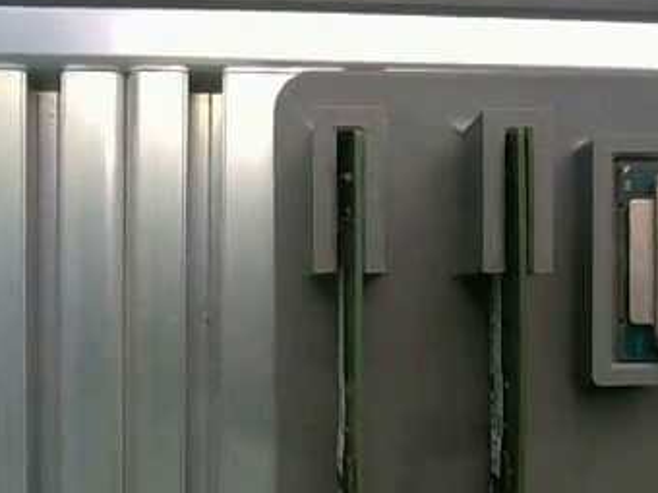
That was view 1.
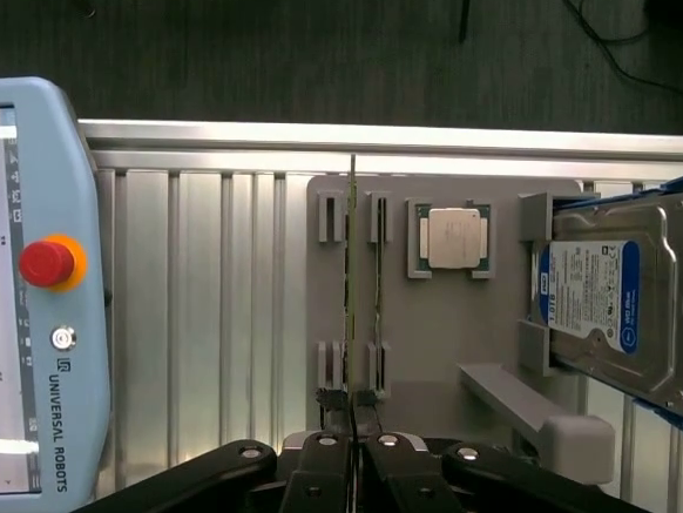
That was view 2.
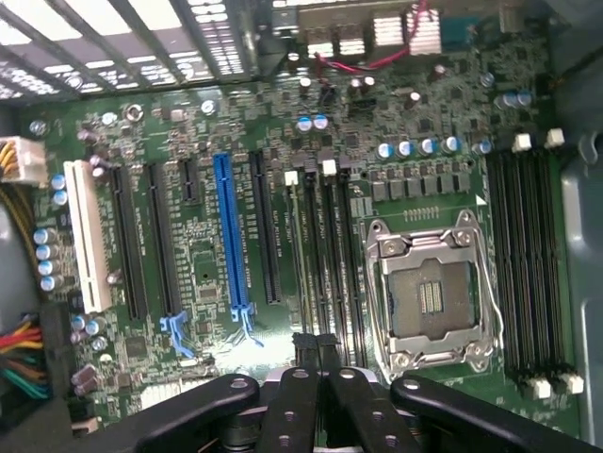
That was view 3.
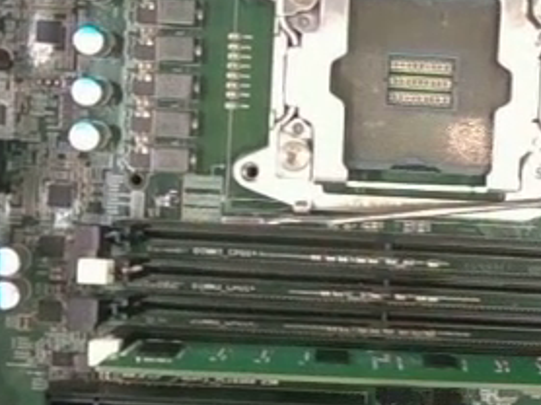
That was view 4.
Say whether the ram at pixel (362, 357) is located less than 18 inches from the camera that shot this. yes
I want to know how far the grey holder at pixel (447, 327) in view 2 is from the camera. 13.7 inches
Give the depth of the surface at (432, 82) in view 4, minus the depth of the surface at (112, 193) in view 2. -5.1 inches
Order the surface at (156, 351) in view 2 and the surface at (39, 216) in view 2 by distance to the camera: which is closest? the surface at (39, 216) in view 2
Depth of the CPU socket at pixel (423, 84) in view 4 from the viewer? 8.4 inches
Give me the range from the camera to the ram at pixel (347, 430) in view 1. 6.6 inches
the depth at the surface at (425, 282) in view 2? 13.6 inches
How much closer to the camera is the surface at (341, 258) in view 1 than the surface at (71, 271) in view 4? 2.5 inches
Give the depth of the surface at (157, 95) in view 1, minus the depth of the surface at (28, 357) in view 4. -1.5 inches
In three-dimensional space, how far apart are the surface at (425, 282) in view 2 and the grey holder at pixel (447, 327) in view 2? 1.5 inches
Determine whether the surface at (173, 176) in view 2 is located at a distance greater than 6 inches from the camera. yes
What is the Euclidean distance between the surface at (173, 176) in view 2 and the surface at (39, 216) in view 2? 3.7 inches
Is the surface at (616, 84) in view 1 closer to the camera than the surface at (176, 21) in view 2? yes
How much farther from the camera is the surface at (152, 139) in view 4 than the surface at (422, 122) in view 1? 1.5 inches
